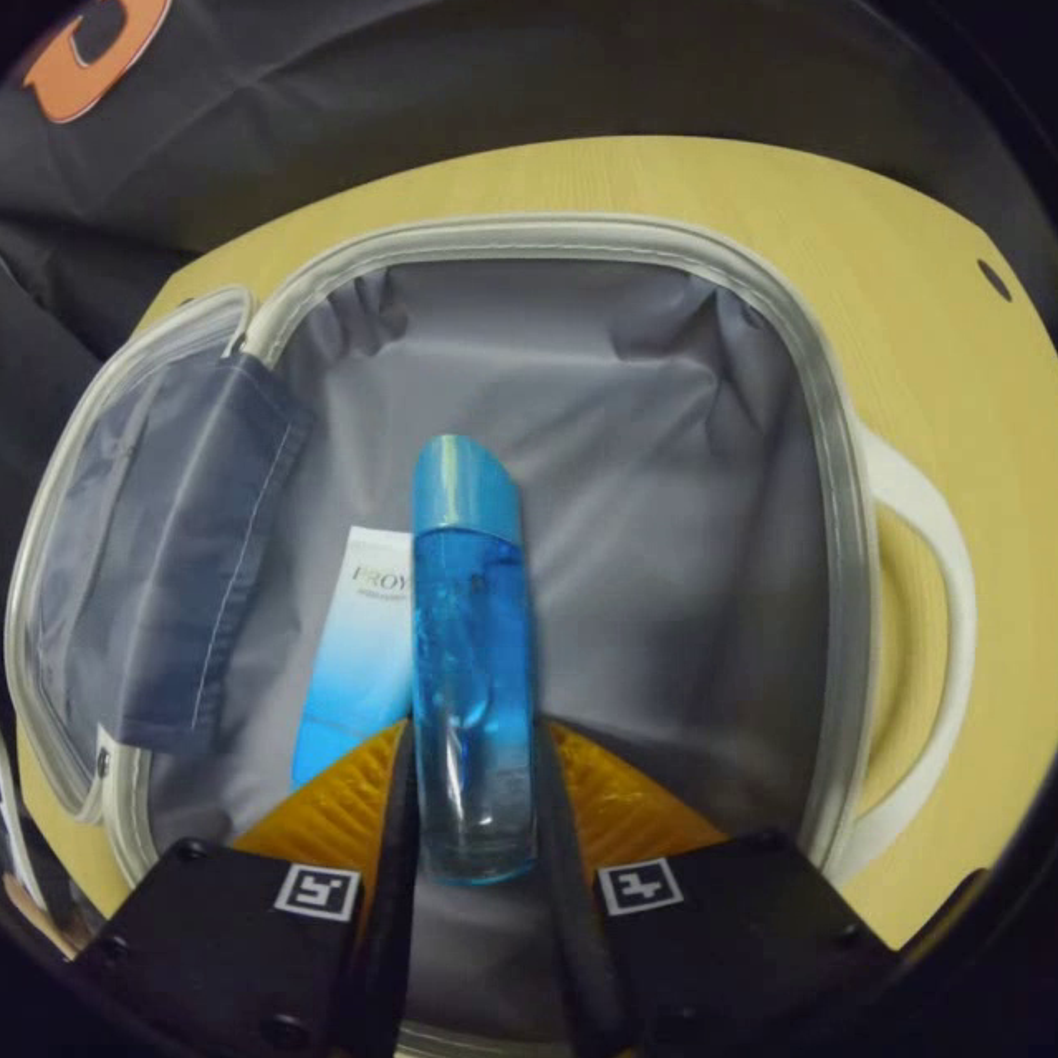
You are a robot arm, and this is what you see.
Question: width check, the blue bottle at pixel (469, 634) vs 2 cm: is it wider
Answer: yes

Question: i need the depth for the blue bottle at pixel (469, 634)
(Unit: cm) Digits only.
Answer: 15.9

